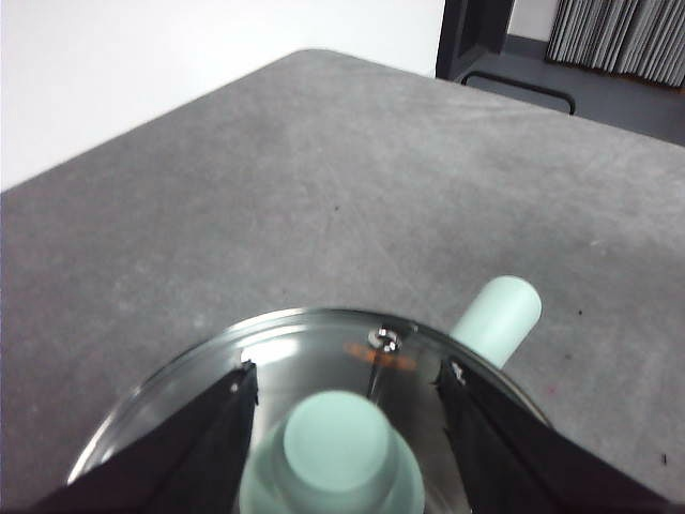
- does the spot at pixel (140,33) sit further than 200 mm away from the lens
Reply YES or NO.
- YES
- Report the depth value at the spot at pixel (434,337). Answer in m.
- Estimated at 0.207 m.
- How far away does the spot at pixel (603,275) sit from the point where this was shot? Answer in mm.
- 438 mm, roughly.
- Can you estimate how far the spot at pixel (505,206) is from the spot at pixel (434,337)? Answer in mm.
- Around 336 mm, point to point.
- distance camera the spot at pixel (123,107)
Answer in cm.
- Depth: 56.3 cm.
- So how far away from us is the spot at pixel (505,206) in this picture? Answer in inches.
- I'd estimate 19.9 in.
